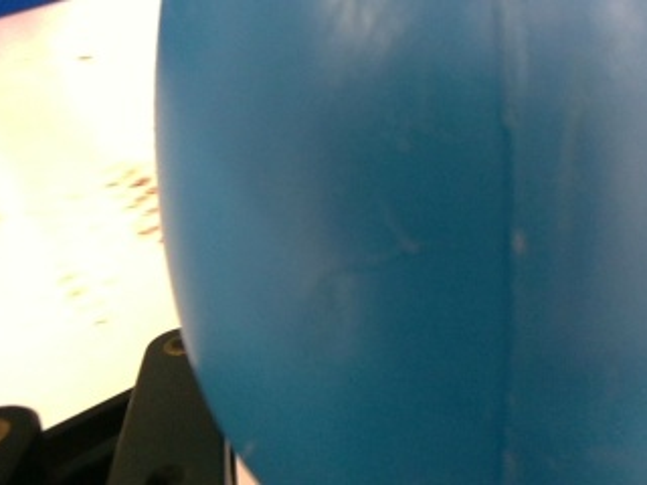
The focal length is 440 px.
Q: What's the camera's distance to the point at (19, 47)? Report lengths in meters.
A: Approx. 0.333 m.
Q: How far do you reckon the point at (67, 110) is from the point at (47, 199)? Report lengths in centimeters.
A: Approx. 7.4 cm.
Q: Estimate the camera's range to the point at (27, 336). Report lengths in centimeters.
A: Approx. 21.0 cm.
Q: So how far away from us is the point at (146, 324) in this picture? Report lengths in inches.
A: Approx. 8.4 in.
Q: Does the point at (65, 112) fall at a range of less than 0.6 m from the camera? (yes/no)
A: Yes.
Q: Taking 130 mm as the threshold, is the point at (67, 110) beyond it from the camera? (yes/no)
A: Yes.
